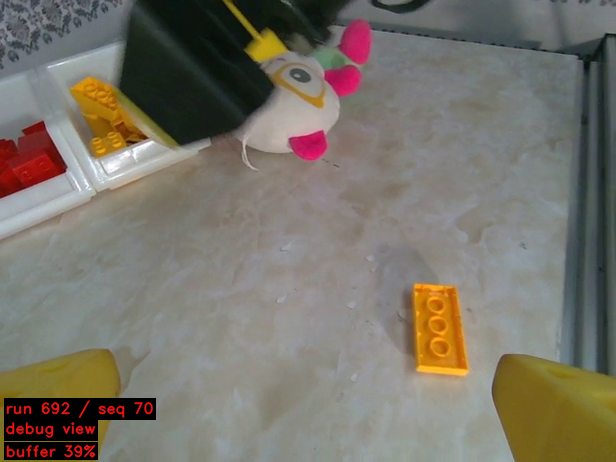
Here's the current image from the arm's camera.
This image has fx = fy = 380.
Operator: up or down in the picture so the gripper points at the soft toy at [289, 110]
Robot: Up.
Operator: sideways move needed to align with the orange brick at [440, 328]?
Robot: Maybe 3.7 inches to the right.
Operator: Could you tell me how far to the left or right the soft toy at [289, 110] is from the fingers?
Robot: 0.5 inches to the left, roughly.
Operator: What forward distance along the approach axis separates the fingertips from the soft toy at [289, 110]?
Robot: 11.8 inches ahead.
